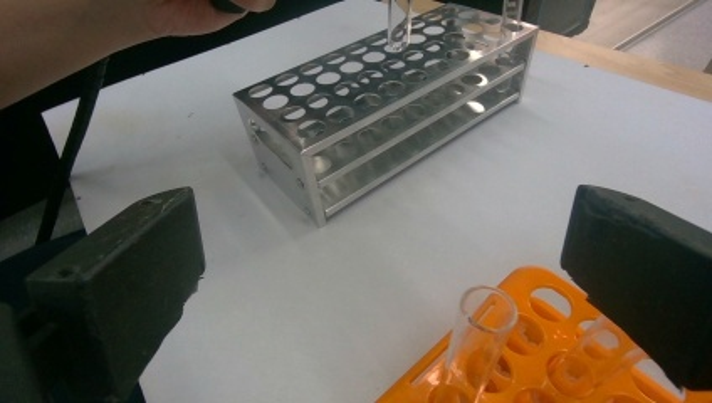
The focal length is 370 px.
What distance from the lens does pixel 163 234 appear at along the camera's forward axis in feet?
0.24

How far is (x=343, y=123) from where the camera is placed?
0.24 m

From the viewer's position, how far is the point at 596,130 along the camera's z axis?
32.2 centimetres

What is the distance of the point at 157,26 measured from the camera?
0.24m

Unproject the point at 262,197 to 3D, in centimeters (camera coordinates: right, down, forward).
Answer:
(-7.6, -0.4, 30.3)

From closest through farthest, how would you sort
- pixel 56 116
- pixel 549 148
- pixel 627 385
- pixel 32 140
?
pixel 627 385 → pixel 549 148 → pixel 56 116 → pixel 32 140

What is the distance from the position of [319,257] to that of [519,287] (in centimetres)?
13.2

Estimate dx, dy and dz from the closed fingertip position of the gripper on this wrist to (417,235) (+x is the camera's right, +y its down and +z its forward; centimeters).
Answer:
(3.6, 1.6, 14.8)

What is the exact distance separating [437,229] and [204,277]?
168 millimetres

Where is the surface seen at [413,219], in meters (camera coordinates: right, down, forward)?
(0.044, 0.012, 0.271)

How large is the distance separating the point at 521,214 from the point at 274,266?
18.1 cm

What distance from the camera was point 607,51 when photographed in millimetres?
459

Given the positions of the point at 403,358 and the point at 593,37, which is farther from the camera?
the point at 593,37

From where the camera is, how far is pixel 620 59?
1.444ft

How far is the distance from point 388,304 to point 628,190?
202 millimetres

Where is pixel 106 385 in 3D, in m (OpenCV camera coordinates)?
(-0.040, 0.029, 0.058)

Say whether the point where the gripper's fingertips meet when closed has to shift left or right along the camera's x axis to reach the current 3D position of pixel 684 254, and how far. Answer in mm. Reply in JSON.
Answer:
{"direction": "right", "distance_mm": 46}

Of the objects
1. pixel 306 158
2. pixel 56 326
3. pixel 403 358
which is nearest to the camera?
pixel 56 326

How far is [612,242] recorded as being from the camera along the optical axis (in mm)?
73

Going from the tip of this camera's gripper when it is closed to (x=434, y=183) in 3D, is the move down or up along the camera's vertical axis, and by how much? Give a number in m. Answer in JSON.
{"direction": "up", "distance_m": 0.023}

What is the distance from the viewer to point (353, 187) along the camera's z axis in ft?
0.91

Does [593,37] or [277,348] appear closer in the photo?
[277,348]

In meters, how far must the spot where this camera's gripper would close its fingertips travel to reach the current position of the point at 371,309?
0.13

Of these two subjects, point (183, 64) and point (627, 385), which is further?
point (183, 64)

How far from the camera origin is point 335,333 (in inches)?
8.50

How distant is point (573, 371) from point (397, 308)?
10.1cm

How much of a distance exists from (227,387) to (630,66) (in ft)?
1.73
